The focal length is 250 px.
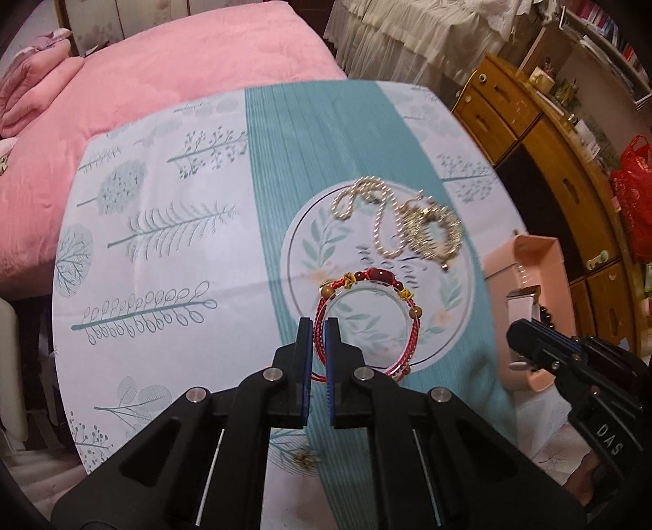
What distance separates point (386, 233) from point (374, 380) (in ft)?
0.629

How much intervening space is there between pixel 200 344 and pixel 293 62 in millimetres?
765

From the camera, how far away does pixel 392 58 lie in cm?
95.2

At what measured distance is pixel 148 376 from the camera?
0.551 ft

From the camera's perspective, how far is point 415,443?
47 mm

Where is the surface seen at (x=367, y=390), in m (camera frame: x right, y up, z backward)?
(0.015, -0.043, -0.071)

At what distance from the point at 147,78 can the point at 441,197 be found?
3.142 ft

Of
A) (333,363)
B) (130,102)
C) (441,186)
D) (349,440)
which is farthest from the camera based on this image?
(130,102)

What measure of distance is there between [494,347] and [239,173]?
1.122 feet

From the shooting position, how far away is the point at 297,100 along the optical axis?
31.8 centimetres

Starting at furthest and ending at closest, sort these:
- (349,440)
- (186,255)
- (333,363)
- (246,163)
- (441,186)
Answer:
(441,186), (246,163), (186,255), (349,440), (333,363)

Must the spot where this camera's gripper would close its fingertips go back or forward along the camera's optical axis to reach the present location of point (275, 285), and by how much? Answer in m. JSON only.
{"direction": "forward", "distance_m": 0.085}

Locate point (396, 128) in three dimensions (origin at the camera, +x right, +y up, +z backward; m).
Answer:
(0.111, 0.184, -0.317)

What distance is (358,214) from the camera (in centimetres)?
25.2

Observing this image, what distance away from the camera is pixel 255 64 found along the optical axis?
1.855 feet

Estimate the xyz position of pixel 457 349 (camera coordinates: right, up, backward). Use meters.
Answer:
(0.136, -0.092, -0.209)

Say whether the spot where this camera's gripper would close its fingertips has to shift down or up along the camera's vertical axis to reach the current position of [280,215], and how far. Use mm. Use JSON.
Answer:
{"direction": "up", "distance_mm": 74}

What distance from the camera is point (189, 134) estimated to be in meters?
0.275

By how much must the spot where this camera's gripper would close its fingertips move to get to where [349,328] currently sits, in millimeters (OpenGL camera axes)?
(25, -27, -77)

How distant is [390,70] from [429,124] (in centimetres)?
102.8

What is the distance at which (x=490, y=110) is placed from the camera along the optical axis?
66.7cm

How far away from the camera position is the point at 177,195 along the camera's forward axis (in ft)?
0.782

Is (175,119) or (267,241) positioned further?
(175,119)

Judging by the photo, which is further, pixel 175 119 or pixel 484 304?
pixel 175 119

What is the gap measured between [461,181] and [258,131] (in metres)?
0.279

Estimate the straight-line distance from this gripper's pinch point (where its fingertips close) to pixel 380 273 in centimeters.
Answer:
4.2
